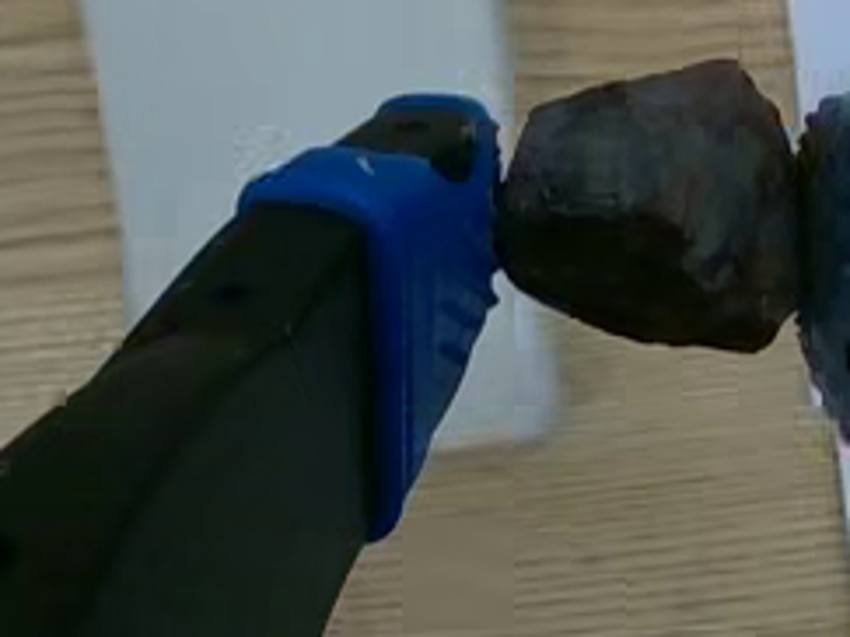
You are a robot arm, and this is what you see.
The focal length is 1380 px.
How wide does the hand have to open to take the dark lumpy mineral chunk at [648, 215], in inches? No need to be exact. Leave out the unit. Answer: 1
